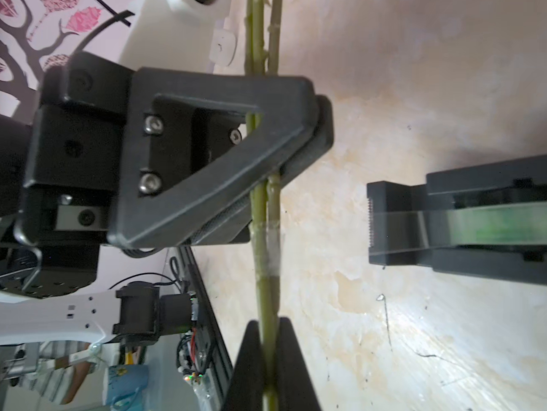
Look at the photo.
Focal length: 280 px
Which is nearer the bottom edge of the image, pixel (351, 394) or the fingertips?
Pixel (351, 394).
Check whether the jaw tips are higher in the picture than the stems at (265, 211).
No.
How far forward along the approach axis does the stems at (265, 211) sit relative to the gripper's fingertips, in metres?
0.014 m.
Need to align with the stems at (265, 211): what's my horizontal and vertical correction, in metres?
Left by 0.002 m, up by 0.038 m.
